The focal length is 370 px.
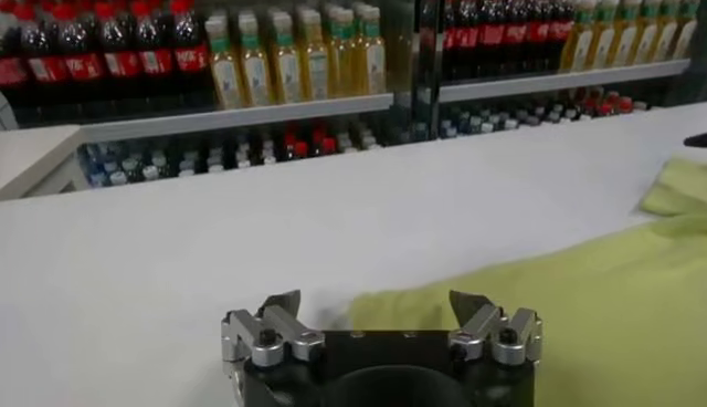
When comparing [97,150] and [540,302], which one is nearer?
[540,302]

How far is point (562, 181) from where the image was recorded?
37.5 cm

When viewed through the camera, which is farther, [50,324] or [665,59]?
[665,59]

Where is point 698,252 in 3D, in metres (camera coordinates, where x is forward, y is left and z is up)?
(0.275, -0.262, -0.033)

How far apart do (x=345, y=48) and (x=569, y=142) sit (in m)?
0.60

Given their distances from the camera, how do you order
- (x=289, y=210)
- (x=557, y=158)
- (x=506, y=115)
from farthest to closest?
(x=506, y=115), (x=557, y=158), (x=289, y=210)

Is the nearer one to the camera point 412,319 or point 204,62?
point 412,319

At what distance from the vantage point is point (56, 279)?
0.27m

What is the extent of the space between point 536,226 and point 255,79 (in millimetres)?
744

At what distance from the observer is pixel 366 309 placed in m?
0.24

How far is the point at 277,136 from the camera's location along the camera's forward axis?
3.527 feet

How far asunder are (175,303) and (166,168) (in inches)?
31.68

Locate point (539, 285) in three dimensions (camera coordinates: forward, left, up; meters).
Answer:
(0.250, -0.128, -0.053)

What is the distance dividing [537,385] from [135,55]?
36.23 inches

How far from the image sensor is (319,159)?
43.1cm

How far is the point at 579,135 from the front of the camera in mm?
476

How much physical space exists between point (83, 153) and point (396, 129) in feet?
2.88

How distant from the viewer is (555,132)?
1.591 ft

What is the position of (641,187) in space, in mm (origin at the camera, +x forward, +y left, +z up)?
(362, -288, 22)

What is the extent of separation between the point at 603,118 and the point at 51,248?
2.209ft

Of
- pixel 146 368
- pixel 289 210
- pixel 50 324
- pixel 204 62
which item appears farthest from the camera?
pixel 204 62

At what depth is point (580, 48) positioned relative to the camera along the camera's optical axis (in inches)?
40.88

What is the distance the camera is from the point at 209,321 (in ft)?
0.77
